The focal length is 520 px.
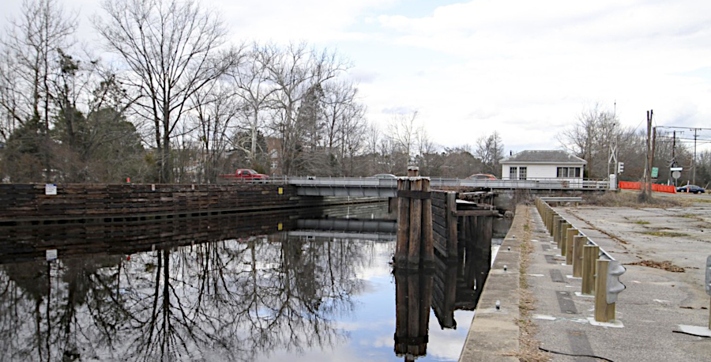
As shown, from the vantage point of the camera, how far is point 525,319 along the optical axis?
7031 millimetres

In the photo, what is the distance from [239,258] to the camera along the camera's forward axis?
19.5 metres

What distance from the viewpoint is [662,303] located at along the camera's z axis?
312 inches

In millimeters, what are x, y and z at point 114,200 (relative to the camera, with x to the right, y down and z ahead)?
(-14279, 1149, 30750)

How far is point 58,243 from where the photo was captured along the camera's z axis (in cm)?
2186

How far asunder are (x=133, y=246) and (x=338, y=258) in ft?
28.5

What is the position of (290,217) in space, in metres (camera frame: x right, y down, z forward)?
(-4.99, 2.81, 39.62)

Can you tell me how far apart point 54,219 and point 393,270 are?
2068 cm

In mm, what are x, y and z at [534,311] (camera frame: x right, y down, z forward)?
(2578, 1884, 7465)

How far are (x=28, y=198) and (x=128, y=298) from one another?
18.3 meters

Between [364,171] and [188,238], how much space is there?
5102 centimetres

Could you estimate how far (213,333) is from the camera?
10.5 metres

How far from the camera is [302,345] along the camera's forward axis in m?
10.1

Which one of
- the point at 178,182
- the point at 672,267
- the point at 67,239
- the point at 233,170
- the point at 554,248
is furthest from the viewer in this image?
the point at 233,170

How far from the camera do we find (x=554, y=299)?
8109mm

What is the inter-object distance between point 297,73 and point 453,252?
37966 millimetres

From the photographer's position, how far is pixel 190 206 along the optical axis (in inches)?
1399

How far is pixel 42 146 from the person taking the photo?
3488cm

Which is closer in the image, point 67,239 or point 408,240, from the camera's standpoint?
point 408,240

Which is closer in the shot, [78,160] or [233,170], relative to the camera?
[78,160]

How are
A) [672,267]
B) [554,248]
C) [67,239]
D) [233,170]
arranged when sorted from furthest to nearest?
[233,170]
[67,239]
[554,248]
[672,267]

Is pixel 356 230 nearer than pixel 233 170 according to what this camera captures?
Yes

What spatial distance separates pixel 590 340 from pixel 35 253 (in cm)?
1947
